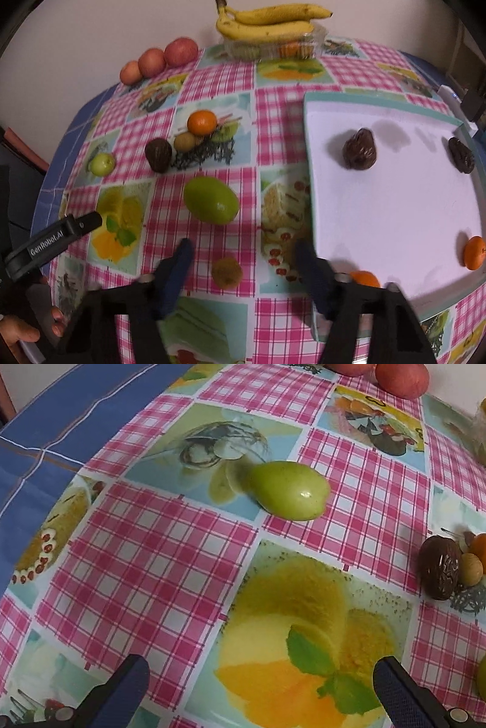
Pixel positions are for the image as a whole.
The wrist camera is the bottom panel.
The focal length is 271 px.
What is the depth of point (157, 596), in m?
0.15
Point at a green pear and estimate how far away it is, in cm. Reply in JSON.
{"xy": [290, 490], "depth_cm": 14.9}
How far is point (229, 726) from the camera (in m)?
0.13
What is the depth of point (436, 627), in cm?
15.3
